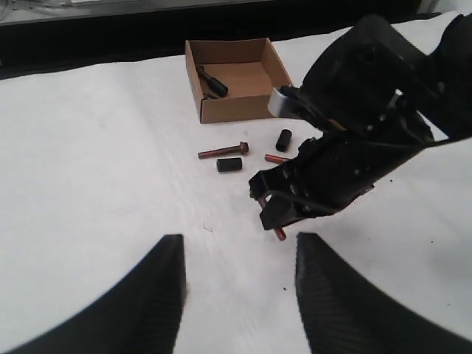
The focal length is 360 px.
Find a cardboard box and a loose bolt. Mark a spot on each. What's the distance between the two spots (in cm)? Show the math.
Cardboard box: at (244, 110), depth: about 55.7 cm
Loose bolt: at (222, 153), depth: about 51.5 cm
Difference in the image plane: about 7.3 cm
Depth difference = 55.7 - 51.5 = 4.2 cm
Straight-line distance = sqrt(difference in the image plane^2 + depth difference^2) = sqrt(7.3^2 + 4.2^2) = 8.4 cm
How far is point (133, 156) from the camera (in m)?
0.50
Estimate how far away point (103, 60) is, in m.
0.65
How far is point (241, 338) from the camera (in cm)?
36.7
